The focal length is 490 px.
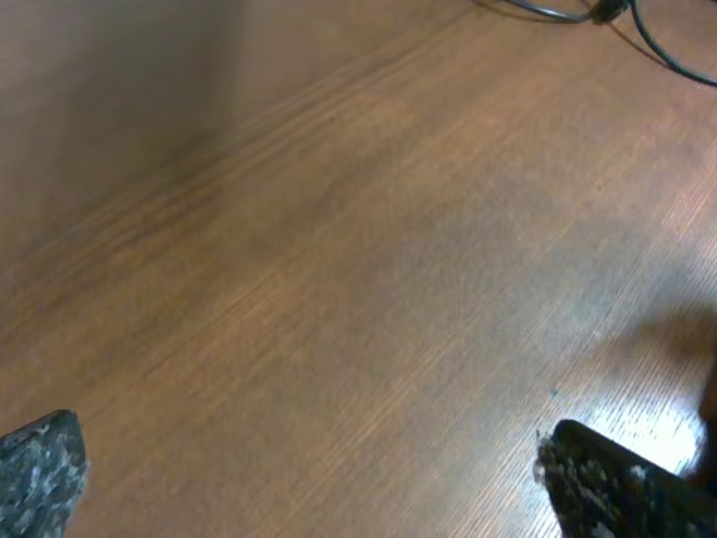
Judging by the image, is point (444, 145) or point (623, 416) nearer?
point (623, 416)

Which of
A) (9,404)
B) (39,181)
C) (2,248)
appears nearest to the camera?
(9,404)

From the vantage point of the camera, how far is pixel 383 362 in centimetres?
27.9

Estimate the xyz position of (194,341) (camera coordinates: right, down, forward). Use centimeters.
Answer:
(-9.1, 4.0, 26.4)

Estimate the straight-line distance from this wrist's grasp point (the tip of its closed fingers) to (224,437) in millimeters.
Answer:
170

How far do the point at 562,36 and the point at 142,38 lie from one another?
0.368 meters

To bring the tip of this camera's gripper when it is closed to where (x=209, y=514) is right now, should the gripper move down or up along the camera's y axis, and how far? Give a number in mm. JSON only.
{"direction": "down", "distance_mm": 84}

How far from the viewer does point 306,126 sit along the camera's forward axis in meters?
0.352

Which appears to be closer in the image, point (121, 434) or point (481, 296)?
point (121, 434)

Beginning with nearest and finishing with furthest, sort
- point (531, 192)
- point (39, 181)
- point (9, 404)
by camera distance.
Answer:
1. point (9, 404)
2. point (39, 181)
3. point (531, 192)

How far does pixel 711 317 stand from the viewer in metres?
0.338

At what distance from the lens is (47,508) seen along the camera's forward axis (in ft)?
0.258

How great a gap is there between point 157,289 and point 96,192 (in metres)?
0.081

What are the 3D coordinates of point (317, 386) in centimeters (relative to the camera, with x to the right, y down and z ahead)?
(-2.3, 6.4, 26.6)

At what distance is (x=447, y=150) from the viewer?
36.5 cm

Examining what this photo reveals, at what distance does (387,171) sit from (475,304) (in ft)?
0.365

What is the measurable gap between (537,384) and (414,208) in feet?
0.442

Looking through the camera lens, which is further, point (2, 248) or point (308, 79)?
point (308, 79)

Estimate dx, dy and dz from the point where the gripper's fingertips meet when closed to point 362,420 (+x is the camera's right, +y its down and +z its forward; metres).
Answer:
(0.009, 0.048, 0.167)

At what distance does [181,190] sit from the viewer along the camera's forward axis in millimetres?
307

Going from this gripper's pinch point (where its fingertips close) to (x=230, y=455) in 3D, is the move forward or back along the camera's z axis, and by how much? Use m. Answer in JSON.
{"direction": "forward", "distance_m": 0.146}

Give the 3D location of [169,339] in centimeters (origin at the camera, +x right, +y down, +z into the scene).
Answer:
(-10.5, 3.9, 26.2)

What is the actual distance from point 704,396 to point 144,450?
1.072 feet

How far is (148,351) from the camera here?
25.6 cm

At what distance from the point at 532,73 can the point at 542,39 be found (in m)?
0.052

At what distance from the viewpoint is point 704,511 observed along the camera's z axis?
0.065 meters

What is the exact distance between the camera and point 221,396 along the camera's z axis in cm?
25.3
